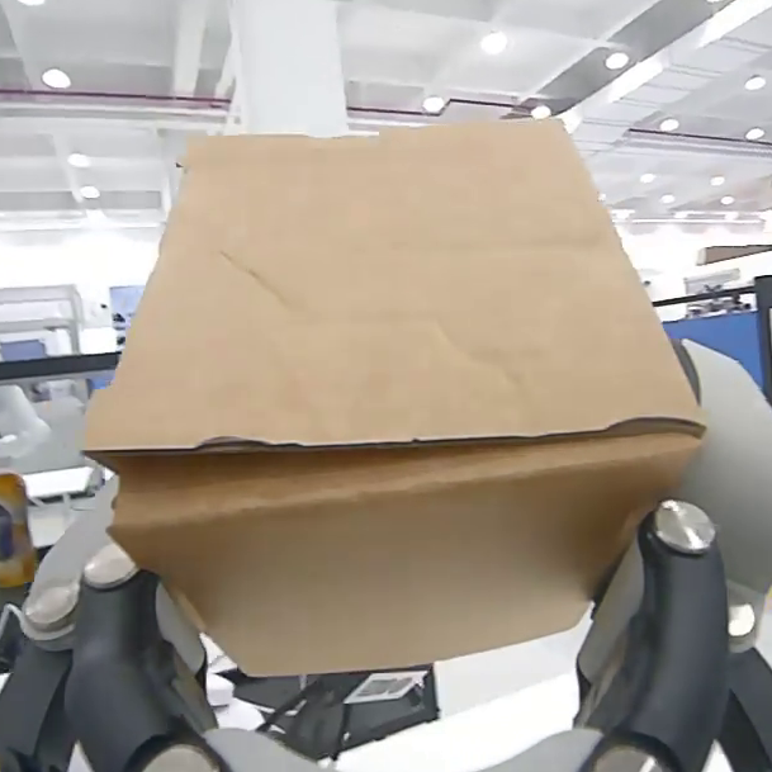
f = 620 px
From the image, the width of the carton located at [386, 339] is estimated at 8.4 cm.
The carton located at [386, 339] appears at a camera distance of 9.3 cm.
